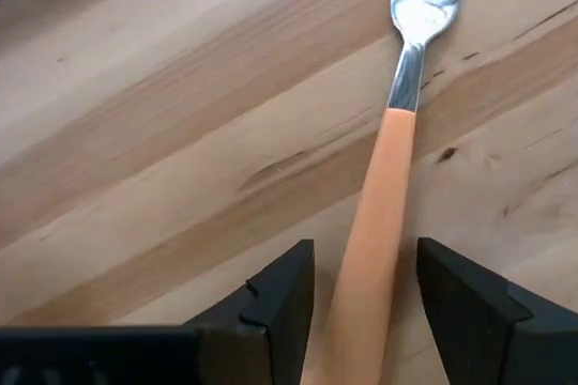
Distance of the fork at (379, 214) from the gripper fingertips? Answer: 1.3 centimeters
